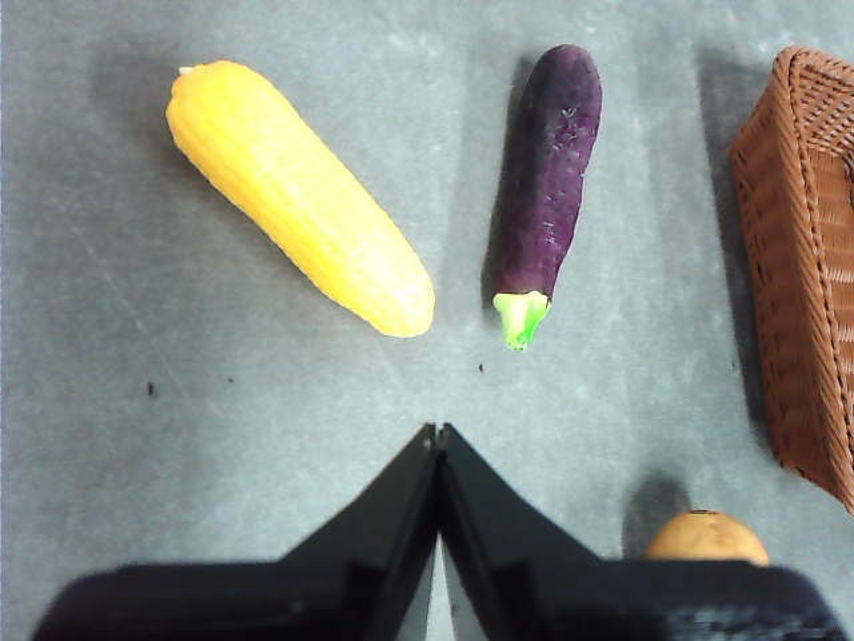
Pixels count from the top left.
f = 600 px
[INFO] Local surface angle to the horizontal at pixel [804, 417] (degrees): 61
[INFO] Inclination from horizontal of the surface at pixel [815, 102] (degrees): 58
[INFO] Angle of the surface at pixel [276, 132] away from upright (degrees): 85
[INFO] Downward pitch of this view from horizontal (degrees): 60
